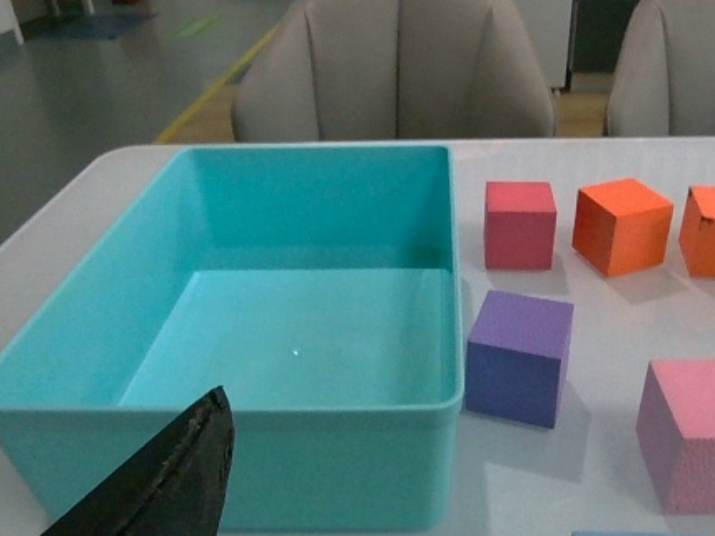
I need the actual distance from the spot at [214, 409] to the spot at [423, 505], not the on-screen one.
[a] 514 mm
[b] 272 mm
=> b
Camera-to-spot at [620, 324] range?
[a] 303 mm
[b] 184 mm
[c] 500 mm
=> c
Estimate the distance from the camera to the spot at [416, 136].
[a] 1039 mm
[b] 1576 mm
=> a
